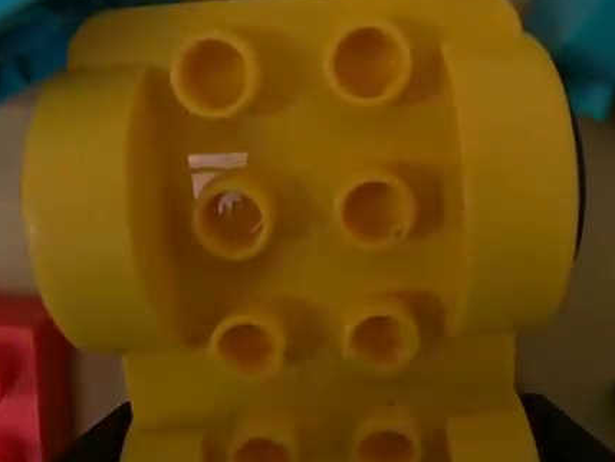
Does the camera see the spot at pixel 85,406 at a greater distance than the spot at pixel 496,376? Write 1 for yes and 0 for no.
1
What is the distance between the spot at pixel 496,376 and the spot at pixel 551,422, measured point to point (m)?
0.016 m.
How far away does the spot at pixel 282,148 sit from the point where this was shot (m)?
0.061 m.
How far does the spot at pixel 184,156 lie from the point of view of this shot (m)?
0.062 m.
Say how far the spot at pixel 282,148 is from the spot at pixel 184,156. Use m.
0.011 m.
What is the direct line distance between the spot at pixel 85,406 and the spot at pixel 431,454 (m)?
0.061 m.
How far does the spot at pixel 433,274 lie from the point of view of this shot (m)?
0.062 m.
Tell me the distance from the viewpoint to the spot at pixel 551,422. Use m.
0.076 m.
